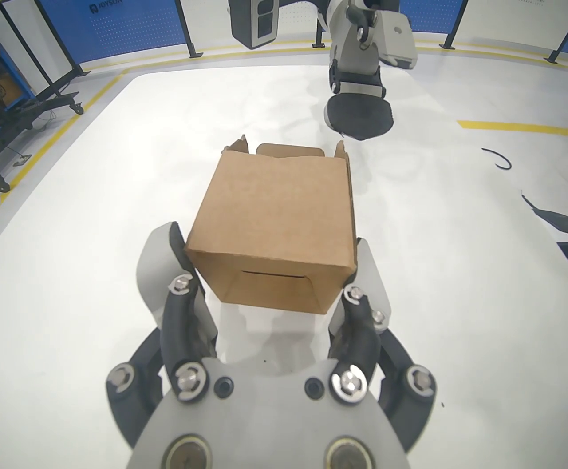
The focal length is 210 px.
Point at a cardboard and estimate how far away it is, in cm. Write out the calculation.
Pixel: (271, 238)
Opposite edges: (195, 219), (354, 229)
Span in pixels = √((354 − 195)² + (229 − 219)²) = 159 px
Real span ≈ 7.9 cm
Depth = focal length × real span / span in pixels = 210 × 7.9 / 159 = 10.4 cm
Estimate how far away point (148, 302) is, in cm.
8.6
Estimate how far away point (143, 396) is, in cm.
6.4
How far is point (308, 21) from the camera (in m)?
2.153
